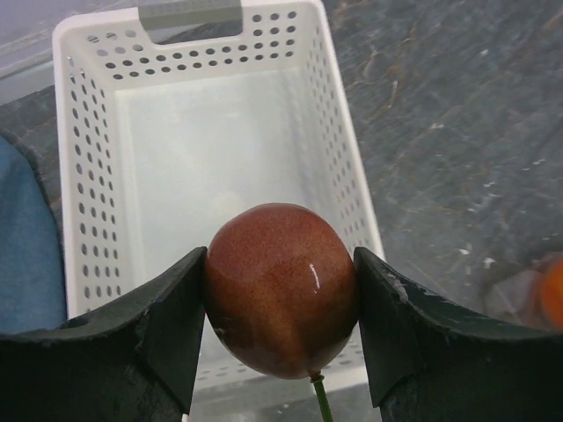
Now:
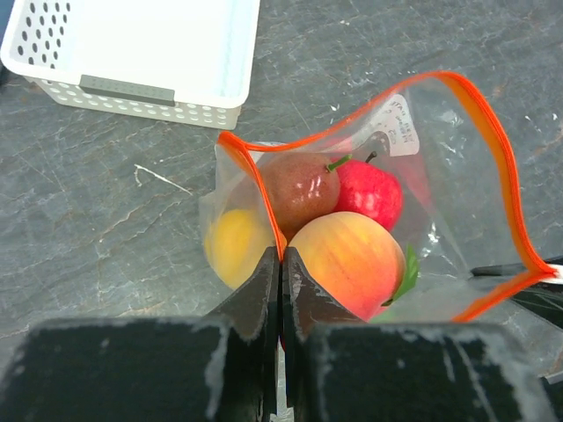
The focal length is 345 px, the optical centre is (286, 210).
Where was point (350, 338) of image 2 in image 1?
on the gripper
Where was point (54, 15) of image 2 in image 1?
[108, 286]
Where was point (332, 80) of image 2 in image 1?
[449, 213]
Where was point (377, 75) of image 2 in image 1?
[501, 183]
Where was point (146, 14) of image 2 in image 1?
[202, 213]
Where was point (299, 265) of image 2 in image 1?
on the gripper
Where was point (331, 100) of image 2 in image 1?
[458, 242]
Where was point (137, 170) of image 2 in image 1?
out of view
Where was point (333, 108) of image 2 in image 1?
[464, 252]
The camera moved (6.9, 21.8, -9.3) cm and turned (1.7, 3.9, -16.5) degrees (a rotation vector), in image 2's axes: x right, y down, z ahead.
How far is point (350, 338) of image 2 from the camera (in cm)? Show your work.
In image 1: it moves with the camera, so can't triangulate
Depth by eye: about 3.2 cm
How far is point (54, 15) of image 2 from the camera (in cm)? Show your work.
In image 1: (108, 286)
Lens distortion: small
Corrected for the turn = (108, 286) rotated by (-1.7, -3.9, 16.5) degrees = (60, 240)
Disparity in y = 240 - 15 = 225 px
Pixels from centre = 240 - 210 = 30 px
Depth = (focal length * move down - pixels from centre * move ahead) / disparity = (345 * 21.8 - 30 * (-9.3)) / 225 = (7521 - (-279)) / 225 = 7800 / 225 = 34.7 cm
